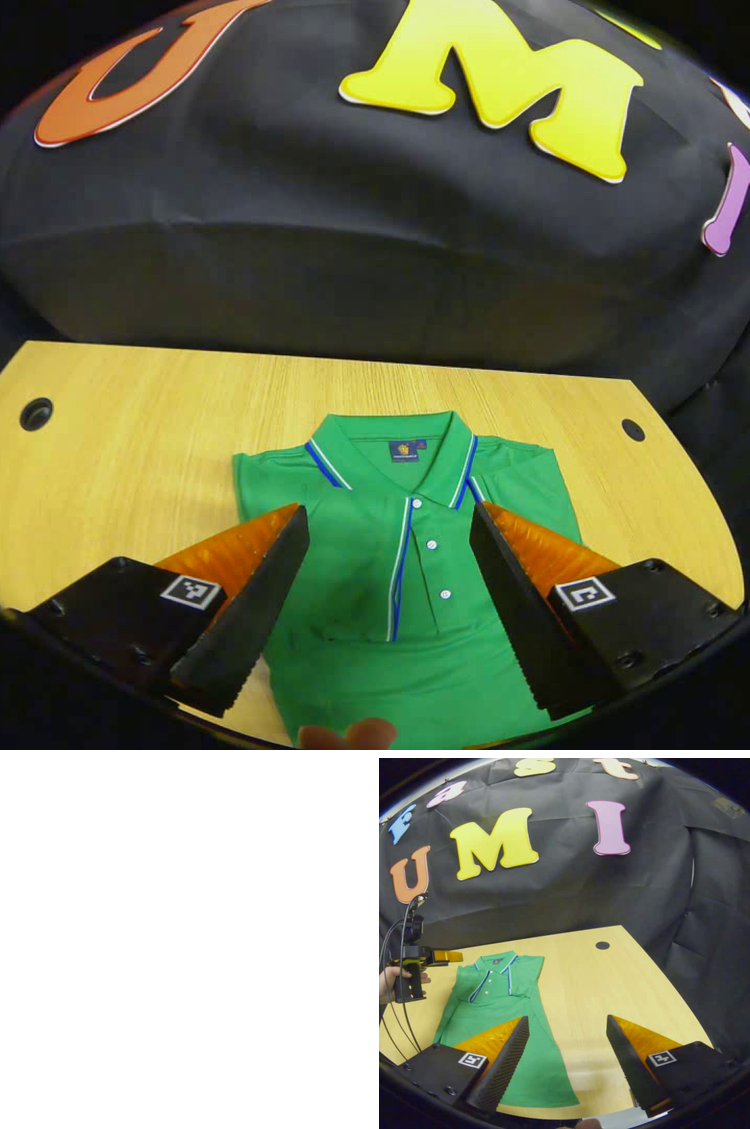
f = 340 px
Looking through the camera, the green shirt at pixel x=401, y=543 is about 0.236 metres away.
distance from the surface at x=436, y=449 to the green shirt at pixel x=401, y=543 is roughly 0.117 metres
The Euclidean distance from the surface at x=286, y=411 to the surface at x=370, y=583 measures 0.206 metres.
